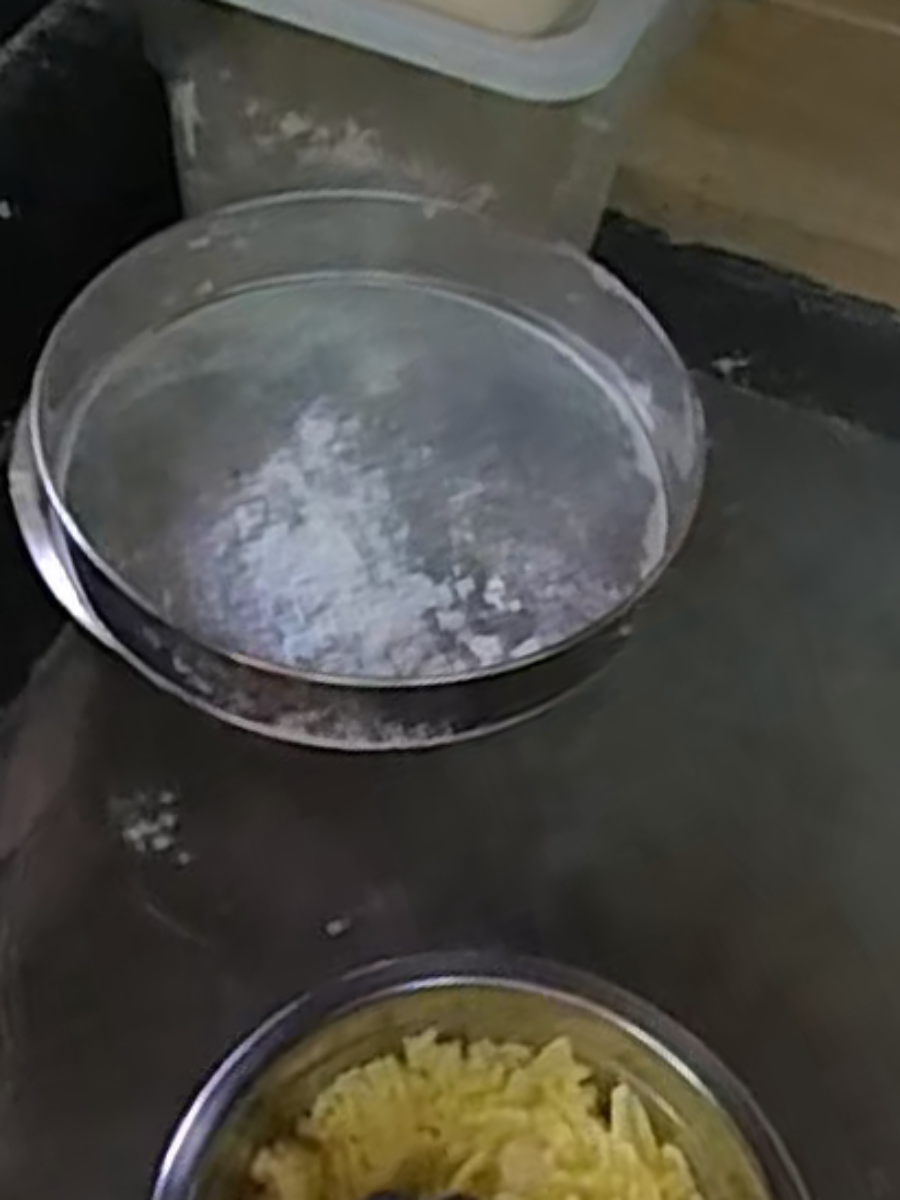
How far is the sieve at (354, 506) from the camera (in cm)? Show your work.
Edges: (8, 471), (705, 471)
Actual size ~ 27.8 cm
Size in the image = 705 - 8 = 697 px
Focal length ~ 1490 px
Depth = focal length * actual size / size in the image = 1490 * 27.8 / 697 = 59.4 cm
